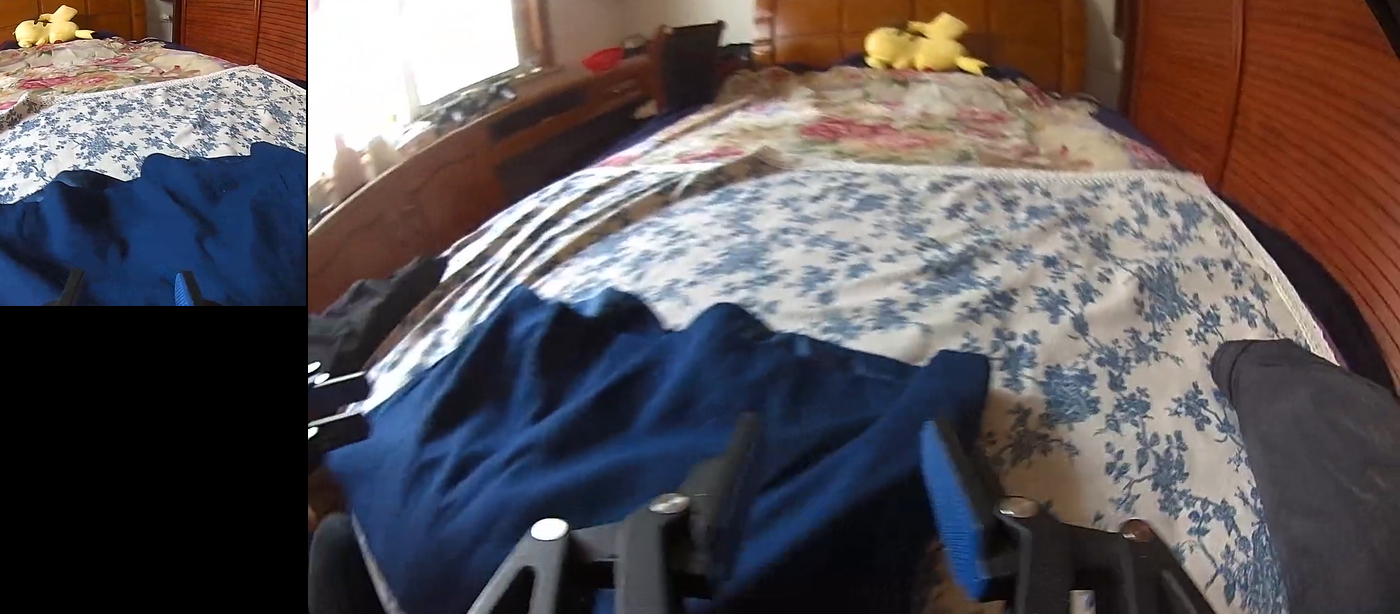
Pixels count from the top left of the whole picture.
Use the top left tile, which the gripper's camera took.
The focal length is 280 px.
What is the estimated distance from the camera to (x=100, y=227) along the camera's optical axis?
27.6 cm

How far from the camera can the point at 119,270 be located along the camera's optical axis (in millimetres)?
225

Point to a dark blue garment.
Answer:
(227,224)

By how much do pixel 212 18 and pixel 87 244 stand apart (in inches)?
58.09

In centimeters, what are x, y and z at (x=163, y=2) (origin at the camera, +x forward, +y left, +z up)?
(197.8, -9.9, 120.7)

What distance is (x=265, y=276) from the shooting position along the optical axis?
20.7 centimetres

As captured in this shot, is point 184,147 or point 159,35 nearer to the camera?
point 184,147

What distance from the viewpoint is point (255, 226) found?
264mm

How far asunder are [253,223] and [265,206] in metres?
0.03

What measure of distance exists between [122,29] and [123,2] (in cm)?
21.6

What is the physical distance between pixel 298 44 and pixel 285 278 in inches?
39.56

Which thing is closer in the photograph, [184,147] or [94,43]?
[184,147]

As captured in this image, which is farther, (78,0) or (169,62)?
(78,0)

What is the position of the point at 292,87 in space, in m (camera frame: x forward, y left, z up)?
(0.765, -0.424, 0.216)

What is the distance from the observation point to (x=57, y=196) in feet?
0.94

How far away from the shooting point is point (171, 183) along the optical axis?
347 millimetres

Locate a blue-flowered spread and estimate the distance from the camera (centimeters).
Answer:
(92, 133), 54.2 centimeters

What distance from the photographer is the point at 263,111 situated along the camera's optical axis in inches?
25.63

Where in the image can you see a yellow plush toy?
[46,31]

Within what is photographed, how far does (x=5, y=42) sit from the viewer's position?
56.89 inches
